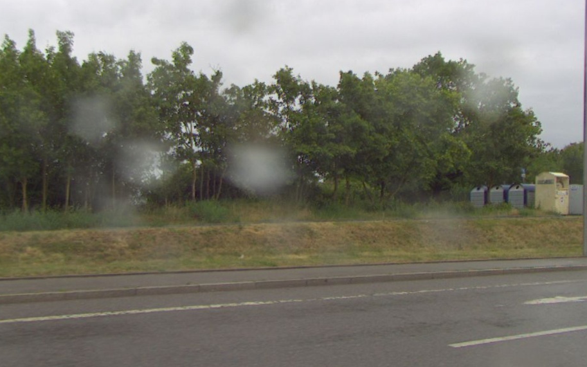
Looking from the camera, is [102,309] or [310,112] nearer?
[102,309]

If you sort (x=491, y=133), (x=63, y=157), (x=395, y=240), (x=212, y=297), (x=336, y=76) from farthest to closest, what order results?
(x=491, y=133), (x=336, y=76), (x=63, y=157), (x=395, y=240), (x=212, y=297)

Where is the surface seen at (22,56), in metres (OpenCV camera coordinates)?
(-8.29, -3.74, 18.68)

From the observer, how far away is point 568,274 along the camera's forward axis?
13762 mm

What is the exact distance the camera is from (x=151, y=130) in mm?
20793

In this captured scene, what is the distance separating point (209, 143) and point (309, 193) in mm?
5576

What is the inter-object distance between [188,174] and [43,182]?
6.31 m

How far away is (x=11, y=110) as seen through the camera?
58.6 ft

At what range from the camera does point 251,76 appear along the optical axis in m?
26.0

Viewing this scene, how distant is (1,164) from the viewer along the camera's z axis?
1870cm

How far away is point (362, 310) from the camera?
27.9 feet

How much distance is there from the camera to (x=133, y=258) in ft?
39.4

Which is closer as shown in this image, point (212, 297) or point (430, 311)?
point (430, 311)

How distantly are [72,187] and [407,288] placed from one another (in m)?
15.0

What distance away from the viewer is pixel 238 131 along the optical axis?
26.5m

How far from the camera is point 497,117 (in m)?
33.7

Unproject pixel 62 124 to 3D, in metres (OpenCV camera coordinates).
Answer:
(-8.44, -2.09, 22.44)

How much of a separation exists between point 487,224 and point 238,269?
11461mm

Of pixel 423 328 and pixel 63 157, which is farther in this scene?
pixel 63 157

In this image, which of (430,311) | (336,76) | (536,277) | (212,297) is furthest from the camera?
(336,76)

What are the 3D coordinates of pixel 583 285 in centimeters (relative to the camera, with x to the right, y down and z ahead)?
(513, 176, 1191)

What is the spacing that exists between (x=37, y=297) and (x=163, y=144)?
12.5 meters

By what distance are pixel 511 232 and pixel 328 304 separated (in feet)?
43.9
